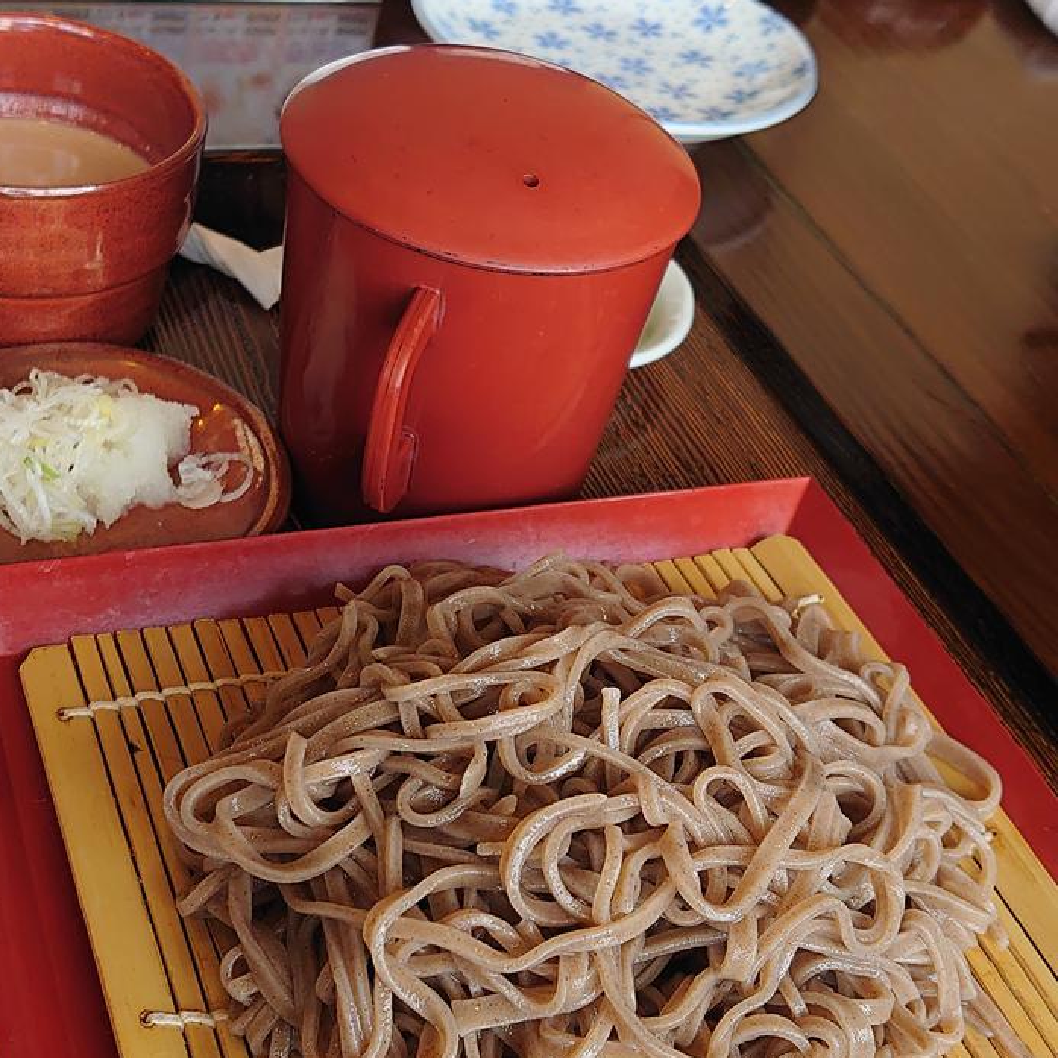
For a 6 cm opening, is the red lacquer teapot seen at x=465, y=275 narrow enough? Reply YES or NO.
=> NO
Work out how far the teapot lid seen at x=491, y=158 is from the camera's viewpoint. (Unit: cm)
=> 48.9
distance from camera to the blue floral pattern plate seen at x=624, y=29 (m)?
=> 0.794
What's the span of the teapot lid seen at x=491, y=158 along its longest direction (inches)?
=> 3.8
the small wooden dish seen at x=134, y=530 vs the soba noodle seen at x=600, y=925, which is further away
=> small wooden dish
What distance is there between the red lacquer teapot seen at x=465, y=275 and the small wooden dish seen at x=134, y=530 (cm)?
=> 10.5
